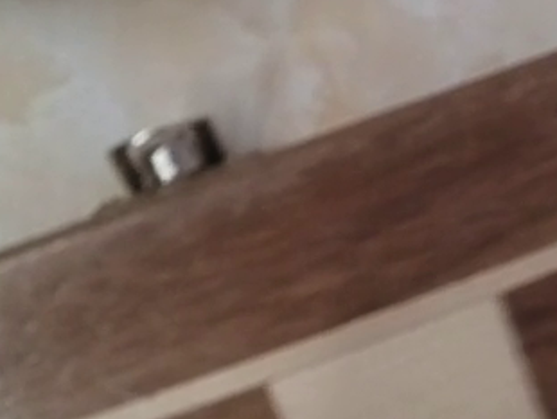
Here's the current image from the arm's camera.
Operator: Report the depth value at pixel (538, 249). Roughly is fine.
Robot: 0.11 m
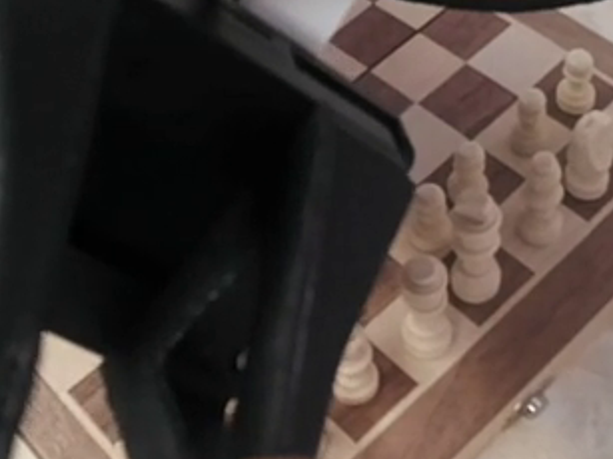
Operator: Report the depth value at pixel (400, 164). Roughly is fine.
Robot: 0.17 m
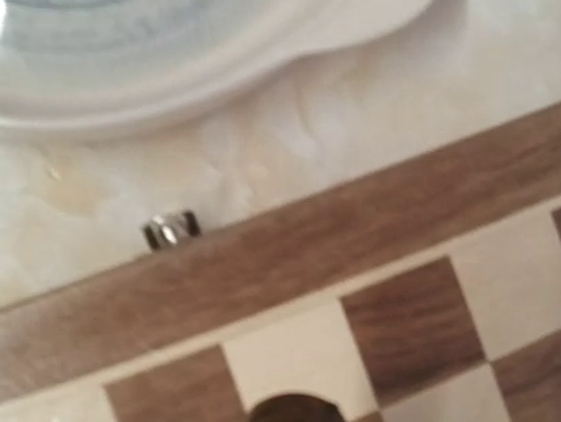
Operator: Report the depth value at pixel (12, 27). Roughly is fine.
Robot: 0.18 m
